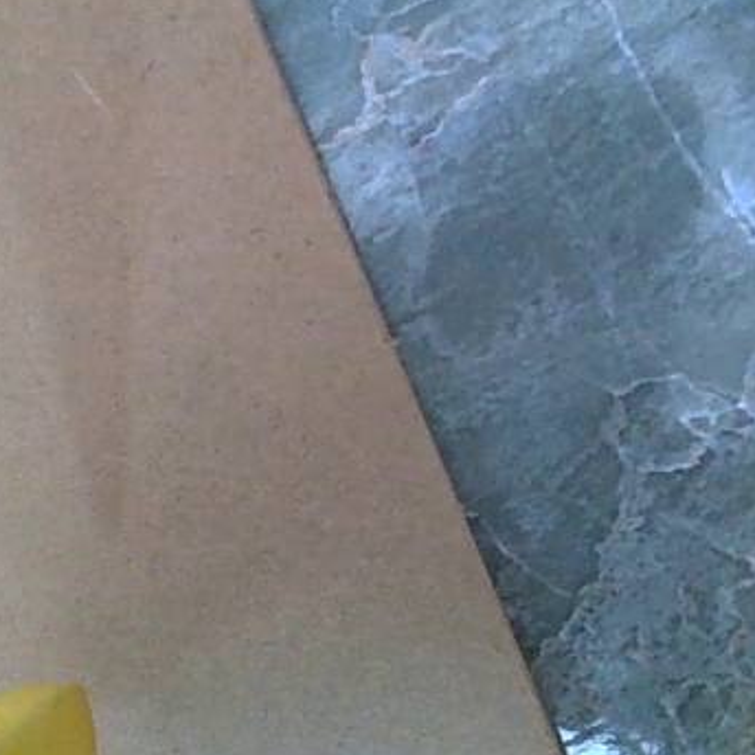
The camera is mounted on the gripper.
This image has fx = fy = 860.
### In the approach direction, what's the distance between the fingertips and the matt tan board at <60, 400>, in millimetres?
Approximately 16 millimetres.

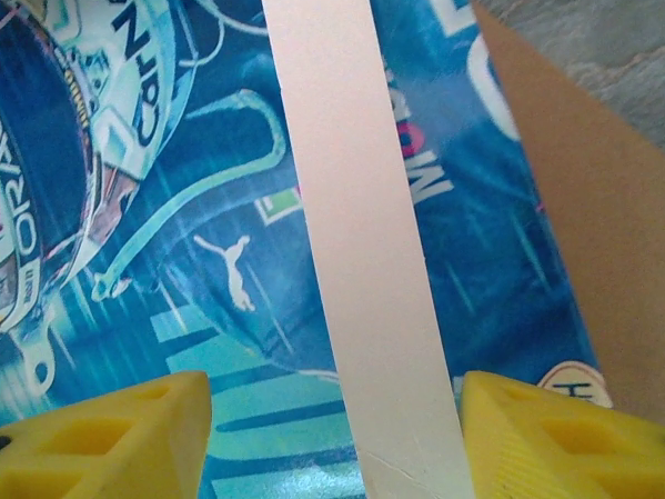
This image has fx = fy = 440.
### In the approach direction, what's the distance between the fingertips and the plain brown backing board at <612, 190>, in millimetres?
Approximately 23 millimetres.

